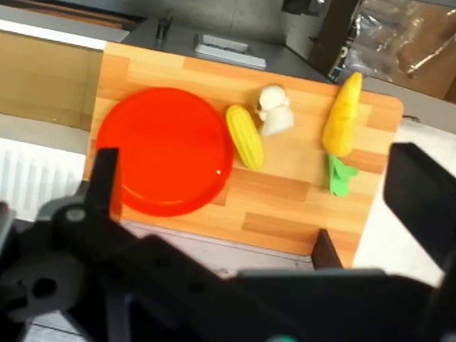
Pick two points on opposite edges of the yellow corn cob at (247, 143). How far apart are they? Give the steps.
Physical span ≈ 8.9 cm
Opposite edges: (232, 106), (258, 169)
Span in pixels = √((258 - 232)² + (169 - 106)²) = 68 px
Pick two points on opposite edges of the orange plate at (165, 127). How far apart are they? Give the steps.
Physical span ≈ 17.7 cm
Opposite edges: (140, 92), (195, 209)
Span in pixels = √((195 - 140)² + (209 - 92)²) = 129 px
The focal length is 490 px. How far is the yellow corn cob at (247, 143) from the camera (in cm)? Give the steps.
Depth = focal length · physical span / span in pixels = 490 · 8.9 / 68 = 64.1 cm
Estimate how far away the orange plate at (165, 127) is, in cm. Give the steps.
Depth = focal length · physical span / span in pixels = 490 · 17.7 / 129 = 67.2 cm
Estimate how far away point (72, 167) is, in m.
0.706
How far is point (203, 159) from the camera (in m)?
0.661
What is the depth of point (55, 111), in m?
0.765
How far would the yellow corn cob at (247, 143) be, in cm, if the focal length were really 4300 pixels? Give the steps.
Depth = focal length · physical span / span in pixels = 4300 · 8.9 / 68 = 562.8 cm
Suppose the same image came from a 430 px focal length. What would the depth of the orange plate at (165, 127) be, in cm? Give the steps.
Depth = focal length · physical span / span in pixels = 430 · 17.7 / 129 = 59.0 cm
